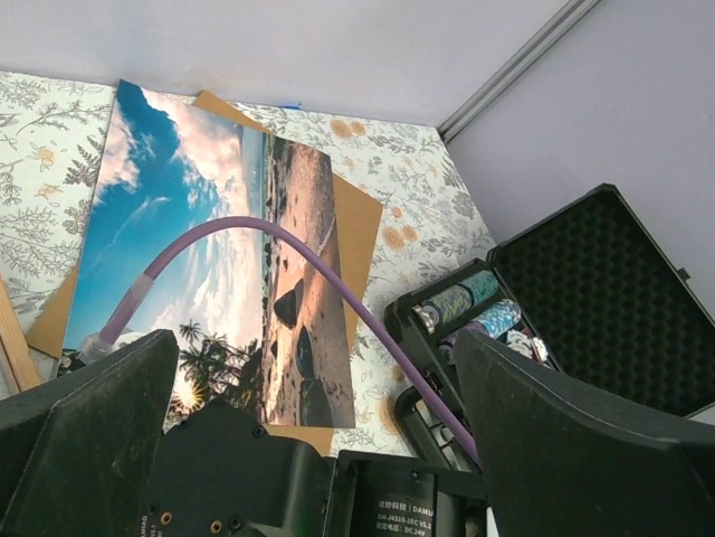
real distance the spot at x=676, y=427 to the spot at x=535, y=499: 34 millimeters
the spot at x=571, y=515 camera depth: 82 millimeters
estimated depth of the spot at x=15, y=503: 67 millimeters
the spot at x=323, y=314 vs the spot at x=111, y=302 farther: The spot at x=323, y=314
estimated depth of the spot at x=57, y=316: 403 millimeters
the spot at x=535, y=499 camera distance: 96 millimeters
